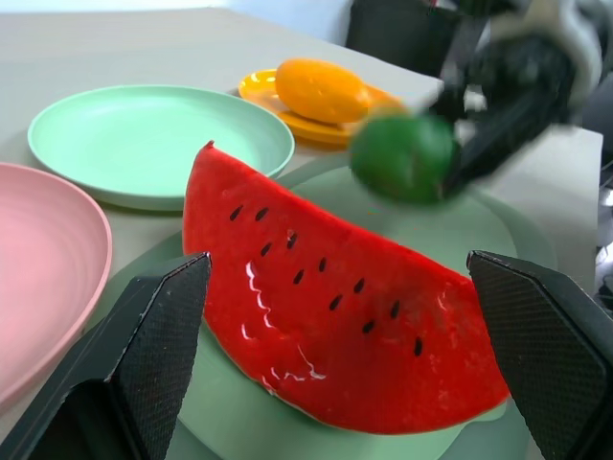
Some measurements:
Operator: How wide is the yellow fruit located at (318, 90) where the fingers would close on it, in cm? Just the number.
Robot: 5.7
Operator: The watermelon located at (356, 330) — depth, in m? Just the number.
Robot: 0.129
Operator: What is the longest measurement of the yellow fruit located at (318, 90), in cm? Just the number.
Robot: 9.7
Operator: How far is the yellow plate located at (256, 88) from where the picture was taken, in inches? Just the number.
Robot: 17.2
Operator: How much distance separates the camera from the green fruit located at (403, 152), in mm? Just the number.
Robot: 178
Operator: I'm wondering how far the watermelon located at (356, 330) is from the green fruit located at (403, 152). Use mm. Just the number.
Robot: 91
